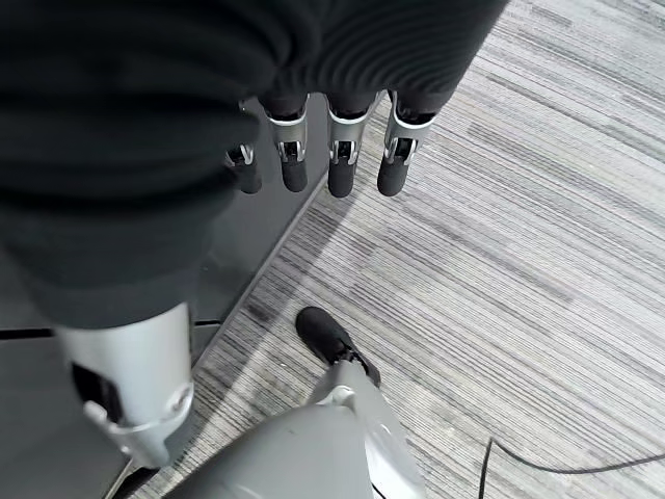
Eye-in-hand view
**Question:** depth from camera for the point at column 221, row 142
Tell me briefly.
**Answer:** Depth: 2.4 in.

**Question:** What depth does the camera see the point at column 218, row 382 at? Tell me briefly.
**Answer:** Roughly 23.3 in from the viewpoint.

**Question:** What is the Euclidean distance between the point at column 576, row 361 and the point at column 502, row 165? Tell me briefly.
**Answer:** About 14.6 in.

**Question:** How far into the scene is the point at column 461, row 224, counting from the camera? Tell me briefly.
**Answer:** Close to 24.3 in.

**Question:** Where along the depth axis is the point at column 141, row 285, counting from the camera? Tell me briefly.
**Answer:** Approximately 2.6 in.

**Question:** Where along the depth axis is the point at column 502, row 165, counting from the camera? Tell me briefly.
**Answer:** The depth is 25.1 in.

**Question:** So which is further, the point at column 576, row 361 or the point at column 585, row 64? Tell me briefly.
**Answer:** The point at column 585, row 64 sits farther back.

